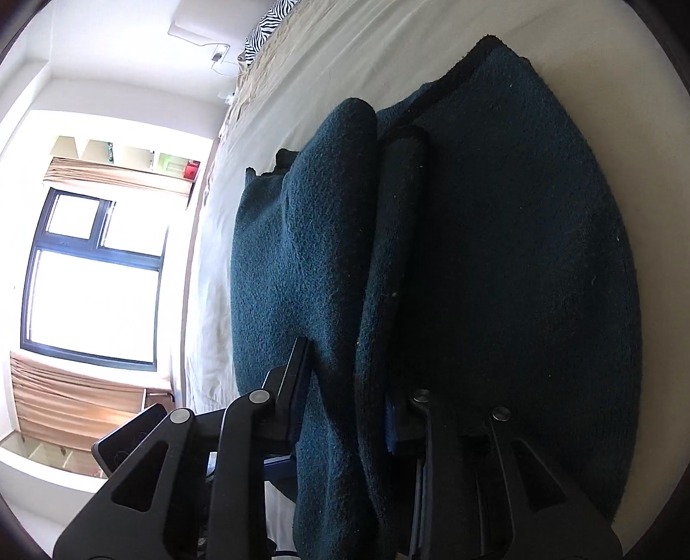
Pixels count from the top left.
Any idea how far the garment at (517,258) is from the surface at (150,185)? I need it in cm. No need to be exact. ~287 centimetres
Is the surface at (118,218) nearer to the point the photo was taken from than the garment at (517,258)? no
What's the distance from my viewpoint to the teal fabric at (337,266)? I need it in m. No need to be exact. ~0.11 metres
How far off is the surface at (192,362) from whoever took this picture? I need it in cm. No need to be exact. ~65 centimetres
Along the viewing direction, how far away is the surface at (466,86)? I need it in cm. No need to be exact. ~11 centimetres
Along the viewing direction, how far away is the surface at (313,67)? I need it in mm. ~326 millimetres
